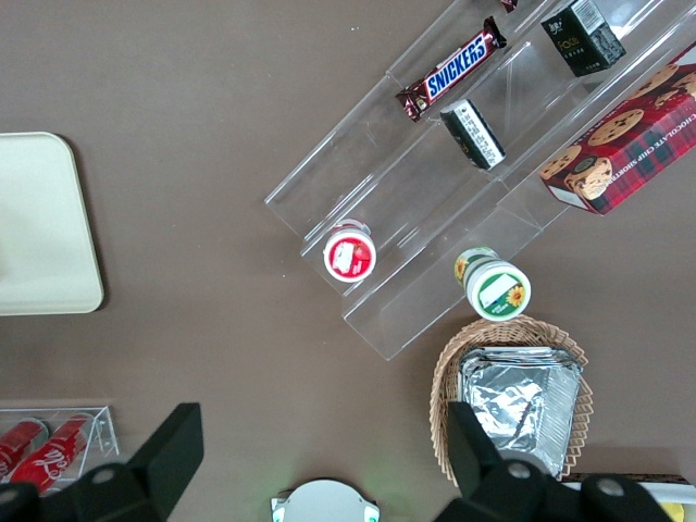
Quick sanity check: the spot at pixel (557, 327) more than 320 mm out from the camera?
Yes
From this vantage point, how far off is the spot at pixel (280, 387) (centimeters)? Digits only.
65.6
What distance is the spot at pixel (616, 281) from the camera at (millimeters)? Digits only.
607
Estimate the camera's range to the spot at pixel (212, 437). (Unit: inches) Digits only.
27.4
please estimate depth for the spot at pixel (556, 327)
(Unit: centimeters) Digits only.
58.7
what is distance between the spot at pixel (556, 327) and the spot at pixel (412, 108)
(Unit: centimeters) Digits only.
35.0
